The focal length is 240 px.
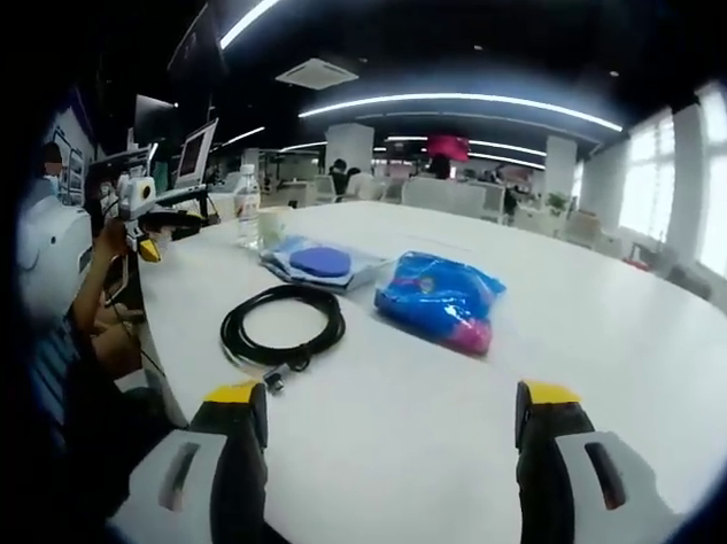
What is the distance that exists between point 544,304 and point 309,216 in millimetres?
742

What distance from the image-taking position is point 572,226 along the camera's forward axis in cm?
212.4

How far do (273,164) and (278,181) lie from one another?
1.420ft

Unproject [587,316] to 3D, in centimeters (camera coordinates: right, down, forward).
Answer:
(33.9, 6.7, 25.1)

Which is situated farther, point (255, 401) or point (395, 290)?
point (395, 290)

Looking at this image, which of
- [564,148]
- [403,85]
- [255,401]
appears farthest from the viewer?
[564,148]

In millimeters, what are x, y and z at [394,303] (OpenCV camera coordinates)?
(32, 33, 249)

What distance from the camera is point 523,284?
35.6 centimetres

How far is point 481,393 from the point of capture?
0.160m

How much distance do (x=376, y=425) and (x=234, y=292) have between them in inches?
10.20

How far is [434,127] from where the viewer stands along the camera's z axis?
176.93 inches

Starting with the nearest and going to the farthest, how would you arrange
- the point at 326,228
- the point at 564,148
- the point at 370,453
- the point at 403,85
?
the point at 370,453
the point at 326,228
the point at 403,85
the point at 564,148

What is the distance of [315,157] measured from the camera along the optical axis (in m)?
4.996

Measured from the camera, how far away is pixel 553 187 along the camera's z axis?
406.1 cm

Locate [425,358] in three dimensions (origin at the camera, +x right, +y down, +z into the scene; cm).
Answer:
(5.4, 7.8, 20.4)

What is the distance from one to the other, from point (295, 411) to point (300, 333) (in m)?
0.094

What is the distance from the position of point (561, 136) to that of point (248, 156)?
7094mm

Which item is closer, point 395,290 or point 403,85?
point 395,290

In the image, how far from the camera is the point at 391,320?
0.259 meters

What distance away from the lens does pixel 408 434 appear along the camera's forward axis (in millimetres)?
133

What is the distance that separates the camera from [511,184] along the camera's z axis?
4.411m

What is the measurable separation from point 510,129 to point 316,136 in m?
4.346

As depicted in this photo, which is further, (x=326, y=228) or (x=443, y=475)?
(x=326, y=228)
